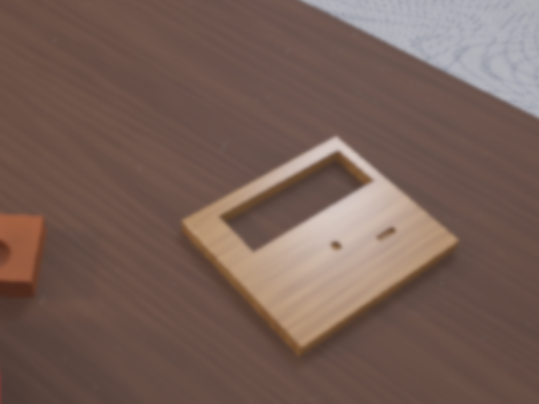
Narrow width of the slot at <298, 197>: 3.3 cm
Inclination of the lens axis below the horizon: 48°
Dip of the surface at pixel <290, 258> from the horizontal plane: 0°
